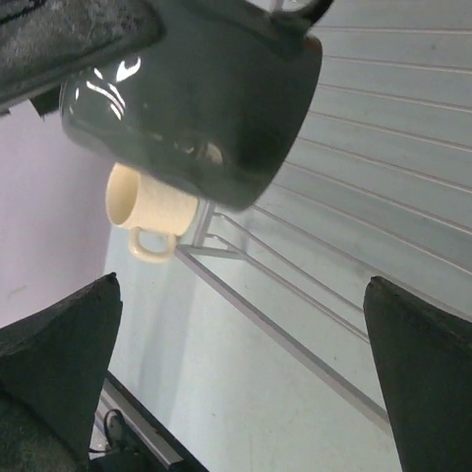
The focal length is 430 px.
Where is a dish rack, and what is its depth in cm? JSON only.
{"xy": [464, 181], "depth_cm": 30.3}
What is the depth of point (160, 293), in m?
0.596
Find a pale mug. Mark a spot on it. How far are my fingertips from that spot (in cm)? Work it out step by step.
Where the fingertips would meet: at (241, 284), depth ~ 14.9 cm
Pale mug: at (148, 206), depth ~ 50.2 cm
Ahead = object depth - fingertip depth = 50.2 - 14.9 = 35.3 cm
Right of the fingertips ~ -11.4 cm
Down from the fingertips ~ -5.1 cm
Distance = sqrt(ahead**2 + right**2 + down**2) = sqrt(35.3**2 + (-11.4)**2 + (-5.1)**2) = 37.4 cm
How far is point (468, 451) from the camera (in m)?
0.081
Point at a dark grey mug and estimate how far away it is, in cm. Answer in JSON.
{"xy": [192, 108], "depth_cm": 15.7}
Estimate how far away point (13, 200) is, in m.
0.699
